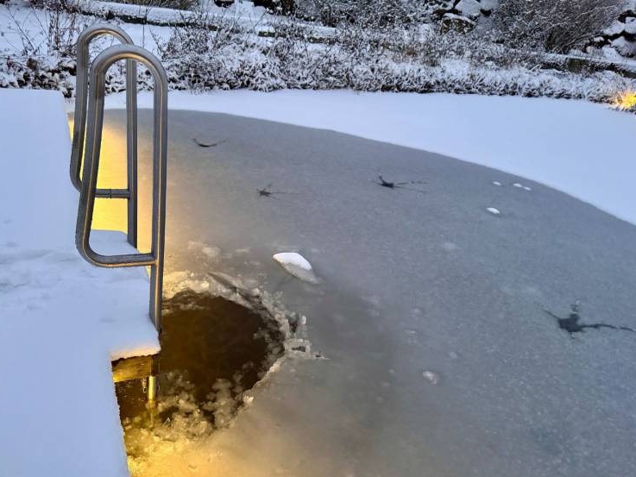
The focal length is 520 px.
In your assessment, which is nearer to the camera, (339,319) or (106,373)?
(106,373)

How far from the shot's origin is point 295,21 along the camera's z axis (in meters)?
9.00

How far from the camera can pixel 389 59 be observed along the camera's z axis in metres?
8.49

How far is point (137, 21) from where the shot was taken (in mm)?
8931

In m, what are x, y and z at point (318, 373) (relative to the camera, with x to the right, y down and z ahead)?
(0.00, 0.57, 2.20)

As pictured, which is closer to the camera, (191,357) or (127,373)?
(127,373)

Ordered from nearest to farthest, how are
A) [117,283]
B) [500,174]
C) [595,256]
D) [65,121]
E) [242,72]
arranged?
[117,283] < [65,121] < [595,256] < [500,174] < [242,72]

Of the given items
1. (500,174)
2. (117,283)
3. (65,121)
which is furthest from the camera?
(500,174)

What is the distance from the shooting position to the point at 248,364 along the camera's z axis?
219 cm

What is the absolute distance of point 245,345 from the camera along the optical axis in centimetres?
229

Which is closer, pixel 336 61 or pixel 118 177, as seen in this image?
pixel 118 177

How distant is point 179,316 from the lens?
240 centimetres

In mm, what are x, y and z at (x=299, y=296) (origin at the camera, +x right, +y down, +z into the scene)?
(-95, 301, 2718)

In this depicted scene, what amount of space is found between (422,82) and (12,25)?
6118 millimetres

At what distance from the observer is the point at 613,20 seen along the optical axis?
1597cm

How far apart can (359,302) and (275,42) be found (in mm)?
5985

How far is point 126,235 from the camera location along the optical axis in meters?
2.14

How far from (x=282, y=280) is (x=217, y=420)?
3.47ft

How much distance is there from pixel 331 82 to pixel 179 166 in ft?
13.9

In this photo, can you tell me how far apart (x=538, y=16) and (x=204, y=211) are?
11406 mm

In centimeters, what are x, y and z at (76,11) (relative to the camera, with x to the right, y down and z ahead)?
(-333, -313, 716)

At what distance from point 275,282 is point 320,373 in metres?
0.73

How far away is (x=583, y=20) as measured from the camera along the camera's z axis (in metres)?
13.2
